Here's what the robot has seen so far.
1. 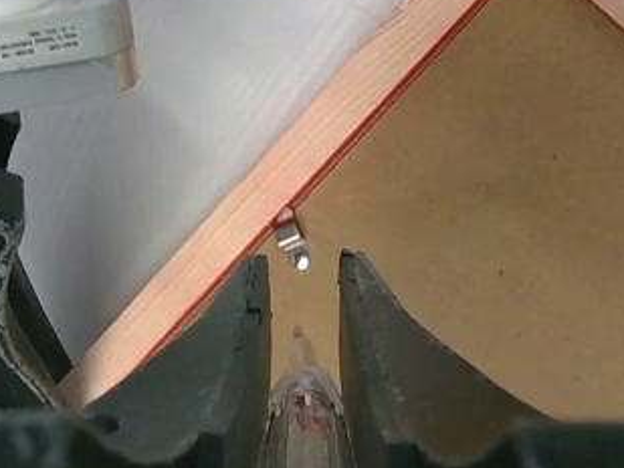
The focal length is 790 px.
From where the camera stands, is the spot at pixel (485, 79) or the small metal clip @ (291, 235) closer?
The spot at pixel (485, 79).
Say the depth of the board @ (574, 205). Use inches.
8.1 inches.
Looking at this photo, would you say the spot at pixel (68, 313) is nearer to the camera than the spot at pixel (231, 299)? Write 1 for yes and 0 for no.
0
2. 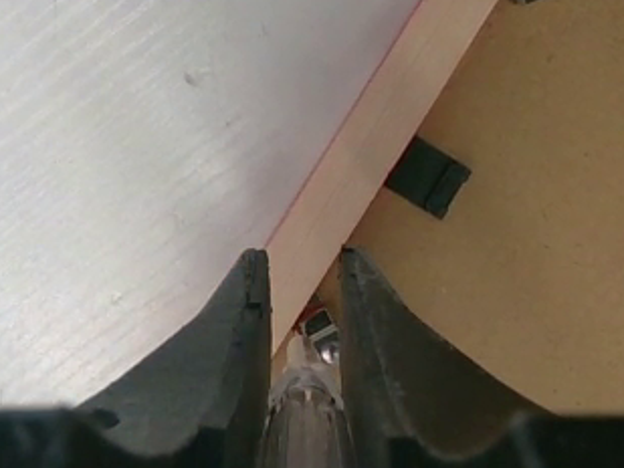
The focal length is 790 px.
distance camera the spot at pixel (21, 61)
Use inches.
7.7 inches.
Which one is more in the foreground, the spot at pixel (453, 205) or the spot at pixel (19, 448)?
The spot at pixel (19, 448).
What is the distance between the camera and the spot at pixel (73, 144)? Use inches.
7.8 inches.
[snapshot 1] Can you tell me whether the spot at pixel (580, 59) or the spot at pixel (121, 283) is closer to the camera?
The spot at pixel (580, 59).
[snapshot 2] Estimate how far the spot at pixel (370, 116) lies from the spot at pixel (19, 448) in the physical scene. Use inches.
6.3 inches.
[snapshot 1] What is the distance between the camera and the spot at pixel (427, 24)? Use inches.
7.2 inches.
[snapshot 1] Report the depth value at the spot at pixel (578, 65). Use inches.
7.7 inches.
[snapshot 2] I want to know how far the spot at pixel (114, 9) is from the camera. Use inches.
7.7 inches.
